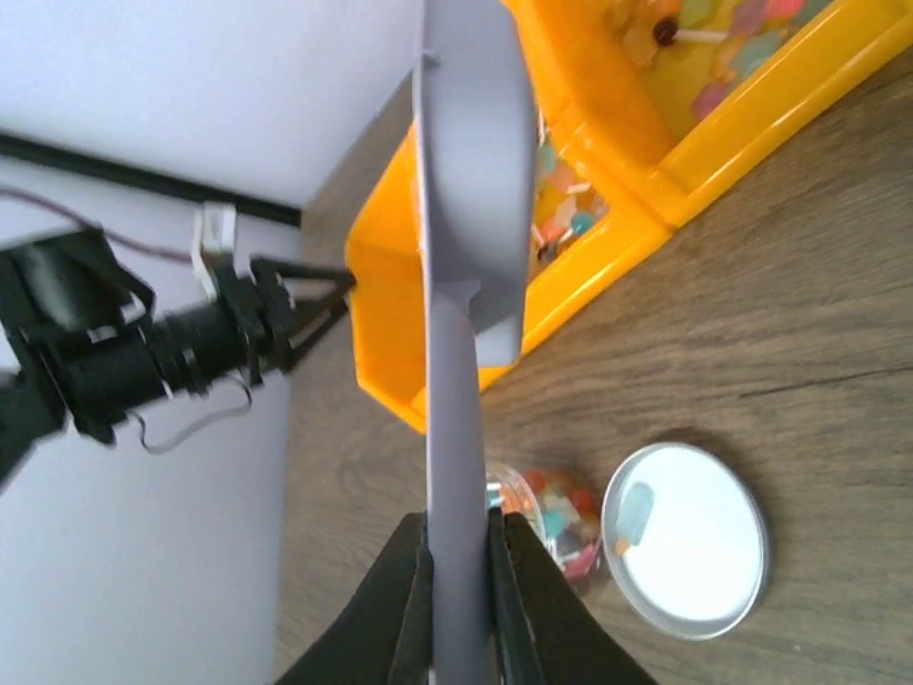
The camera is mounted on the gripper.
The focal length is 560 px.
How about the lid, does it exceed 0.2 metres across?
Answer: Nope.
Seen from the camera, which is farther off, the grey slotted plastic scoop or the lid? Reply in plain English.
Answer: The lid is further away.
From the grey slotted plastic scoop at (474, 93), how far is the lid at (682, 524)? Reply in plain English.
Answer: Roughly 0.230 metres.
